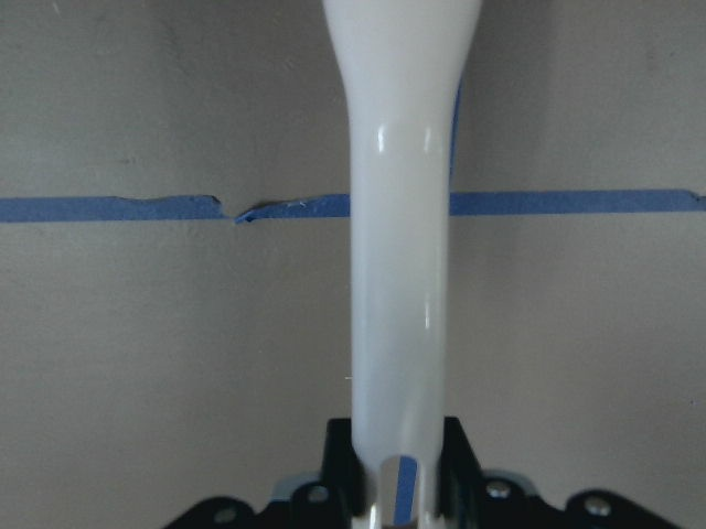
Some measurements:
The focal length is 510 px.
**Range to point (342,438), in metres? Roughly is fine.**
The depth is 0.14 metres.

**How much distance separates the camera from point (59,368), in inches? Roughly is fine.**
Maybe 9 inches.

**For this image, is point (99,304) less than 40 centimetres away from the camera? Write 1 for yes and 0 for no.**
1

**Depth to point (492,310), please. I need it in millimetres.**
I'd say 230 millimetres.

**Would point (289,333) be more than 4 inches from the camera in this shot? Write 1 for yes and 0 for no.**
1

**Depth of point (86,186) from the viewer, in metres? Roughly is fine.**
Its depth is about 0.19 metres.

